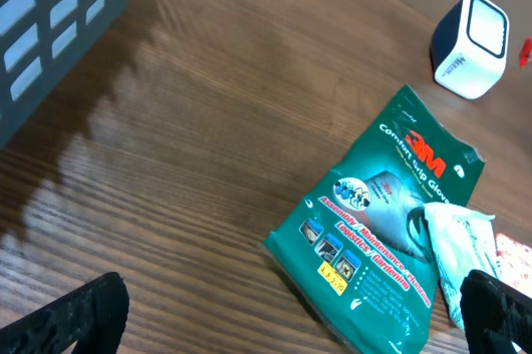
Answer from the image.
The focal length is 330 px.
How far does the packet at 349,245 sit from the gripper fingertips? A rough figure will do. 6 inches
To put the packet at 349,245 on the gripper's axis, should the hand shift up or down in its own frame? down
